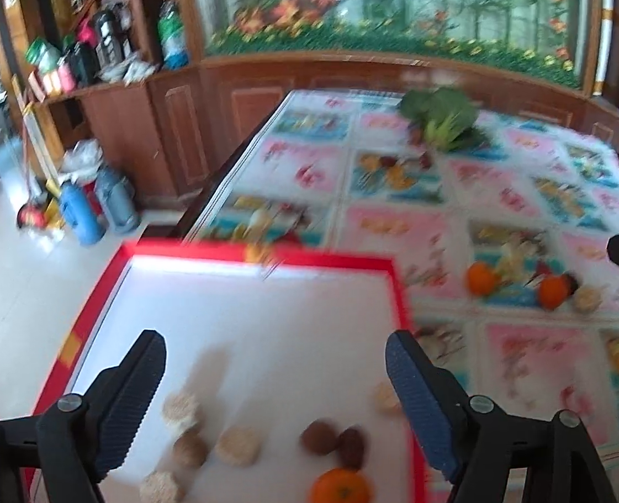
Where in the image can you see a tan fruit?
(586, 300)

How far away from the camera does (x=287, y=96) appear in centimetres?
67.0

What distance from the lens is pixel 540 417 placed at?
19.7cm

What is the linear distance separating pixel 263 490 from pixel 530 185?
50.7cm

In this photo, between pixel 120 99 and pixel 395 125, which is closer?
pixel 395 125

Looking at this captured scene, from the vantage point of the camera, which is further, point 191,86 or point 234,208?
point 191,86

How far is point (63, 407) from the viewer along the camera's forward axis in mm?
59

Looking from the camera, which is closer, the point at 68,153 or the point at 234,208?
the point at 234,208

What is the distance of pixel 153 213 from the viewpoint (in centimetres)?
161.4

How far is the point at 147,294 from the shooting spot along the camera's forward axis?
11.05 inches

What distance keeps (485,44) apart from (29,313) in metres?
2.300

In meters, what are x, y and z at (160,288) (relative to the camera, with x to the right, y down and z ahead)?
(-0.134, 0.034, 0.286)

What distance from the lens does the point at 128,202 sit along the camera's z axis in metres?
1.468

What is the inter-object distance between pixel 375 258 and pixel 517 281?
0.520 feet

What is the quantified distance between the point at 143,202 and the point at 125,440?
1759 mm

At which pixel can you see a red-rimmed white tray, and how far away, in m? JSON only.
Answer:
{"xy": [398, 319], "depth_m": 0.264}

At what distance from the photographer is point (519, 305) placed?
11.06 inches

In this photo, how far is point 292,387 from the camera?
0.226 m

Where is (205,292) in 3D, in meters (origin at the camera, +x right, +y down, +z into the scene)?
(-0.090, 0.037, 0.286)
